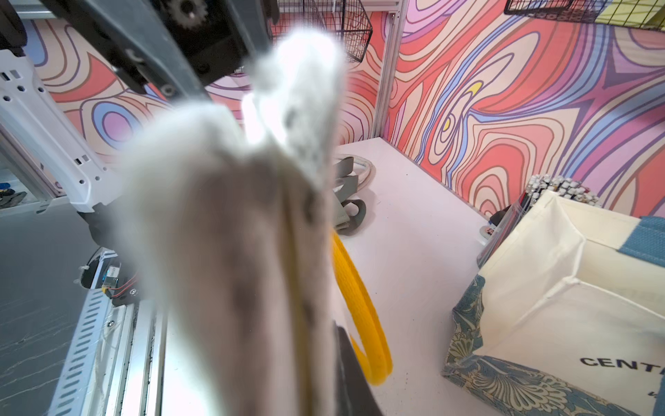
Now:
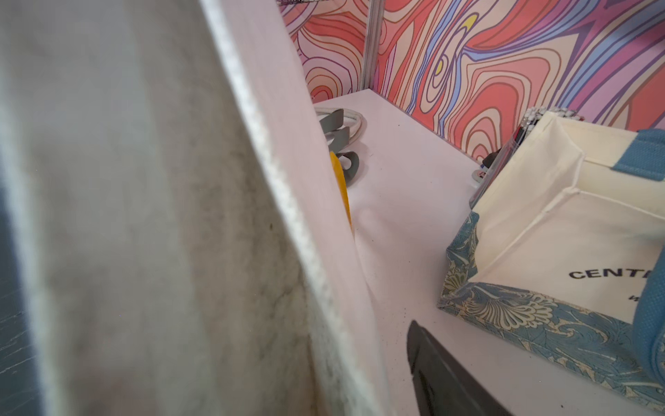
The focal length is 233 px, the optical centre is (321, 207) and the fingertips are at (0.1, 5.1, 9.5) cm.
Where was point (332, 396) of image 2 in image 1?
out of view
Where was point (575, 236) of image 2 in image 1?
[581, 323]
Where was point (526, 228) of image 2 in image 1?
[529, 310]
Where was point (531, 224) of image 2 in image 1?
[533, 306]
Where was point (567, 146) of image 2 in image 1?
[568, 229]
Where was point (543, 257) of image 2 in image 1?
[550, 339]
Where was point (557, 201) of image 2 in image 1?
[558, 289]
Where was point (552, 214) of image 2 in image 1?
[554, 300]
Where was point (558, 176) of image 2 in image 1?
[561, 257]
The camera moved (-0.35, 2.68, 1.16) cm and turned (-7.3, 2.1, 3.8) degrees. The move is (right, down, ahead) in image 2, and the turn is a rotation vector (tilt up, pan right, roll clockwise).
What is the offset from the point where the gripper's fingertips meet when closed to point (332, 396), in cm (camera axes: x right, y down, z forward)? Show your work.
Same point in image 1: out of view, so can't triangulate
Estimated depth ≈ 11.6 cm
Right of the camera ≈ 0.6 cm
Down from the camera ≈ 8.8 cm
From the fingertips = (right, down, depth) − fingertips = (0.6, 8.8, 11.6) − (0.1, 5.1, 9.5) = (0.5, 3.7, 2.1) cm
Between the fingers? no
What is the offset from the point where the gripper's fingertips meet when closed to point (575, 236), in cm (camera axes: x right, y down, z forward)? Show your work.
Same point in image 1: (581, 323)
Lens distortion: small, but non-square pixels can throw off triangulation
Estimated depth ≈ 19.9 cm
Right of the camera ≈ 21.8 cm
Down from the camera ≈ 2.3 cm
From the fingertips = (right, down, depth) − fingertips = (21.8, 2.3, 19.9) − (0.1, 5.1, 9.5) = (21.7, -2.8, 10.4) cm
Between the fingers? no
